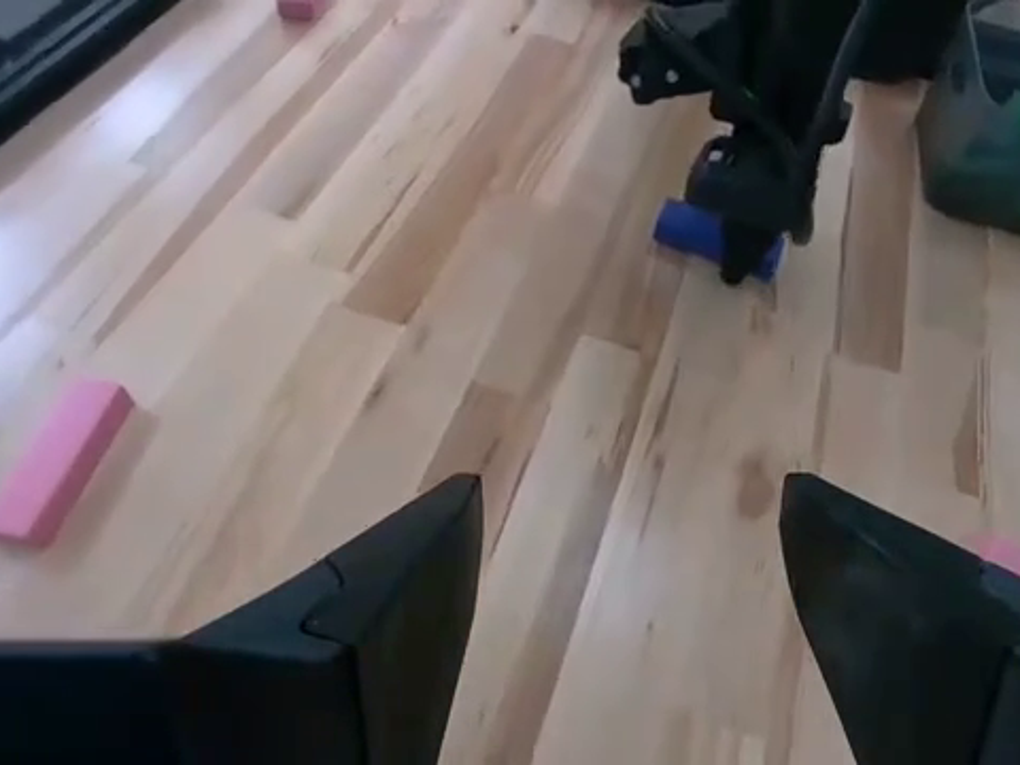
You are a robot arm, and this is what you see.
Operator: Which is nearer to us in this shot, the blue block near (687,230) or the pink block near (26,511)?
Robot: The pink block.
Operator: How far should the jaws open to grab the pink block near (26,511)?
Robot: 2.7cm.
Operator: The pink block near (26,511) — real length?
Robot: 7.6cm.
